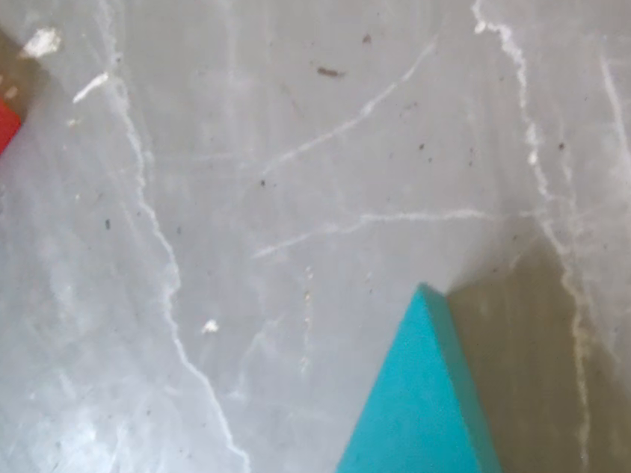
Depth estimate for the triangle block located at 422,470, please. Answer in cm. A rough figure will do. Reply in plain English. The z-distance from the camera to the triangle block located at 422,470 is 8 cm.
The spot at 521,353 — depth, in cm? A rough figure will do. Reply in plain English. The spot at 521,353 appears at a camera distance of 10 cm.
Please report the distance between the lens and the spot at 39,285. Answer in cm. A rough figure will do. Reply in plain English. The camera sees the spot at 39,285 at a depth of 13 cm.
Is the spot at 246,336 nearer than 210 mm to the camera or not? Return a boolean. true
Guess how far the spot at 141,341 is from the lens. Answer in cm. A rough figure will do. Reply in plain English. The spot at 141,341 sits 12 cm from the camera.
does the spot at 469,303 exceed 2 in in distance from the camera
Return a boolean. true
